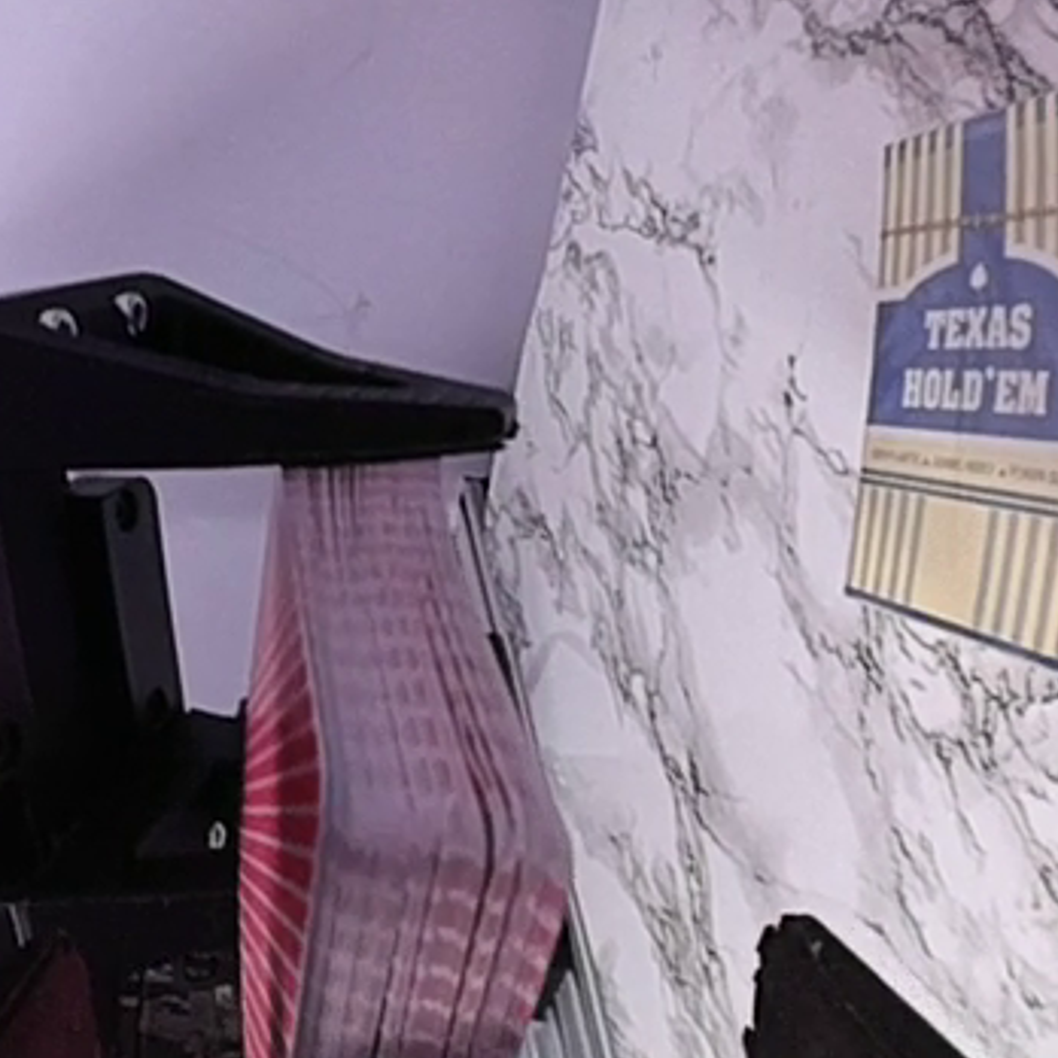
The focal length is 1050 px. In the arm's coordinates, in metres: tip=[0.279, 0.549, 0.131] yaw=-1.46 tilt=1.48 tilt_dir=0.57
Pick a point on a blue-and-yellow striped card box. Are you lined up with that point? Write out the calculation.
Blue-and-yellow striped card box: pixel (1019, 463)
Where the gripper would land if it went straight down: (428, 988)
Error right in the image ≈ 0.008 m
Error up in the image ≈ 0.072 m
Image right, in the arm's axes = (cos(yaw), sin(yaw)) = (cos(-1.46), sin(-1.46)) = (0.111, -0.994)
Image up, in the arm's axes = (-sin(yaw), cos(yaw)) = (0.994, 0.111)
Move = error right × image right + error up × image up = 0.008 × (0.111, -0.994) + 0.072 × (0.994, 0.111) = (0.072, 0.000) m
Target = tip + move = (0.279, 0.549) + (0.072, 0.000) = (0.351, 0.549) m
Length of the move = √(0.072² + 0.000²) = 0.072 m
Lined up (within 0.02 m)? 0.072 ≥ 0.02, so no
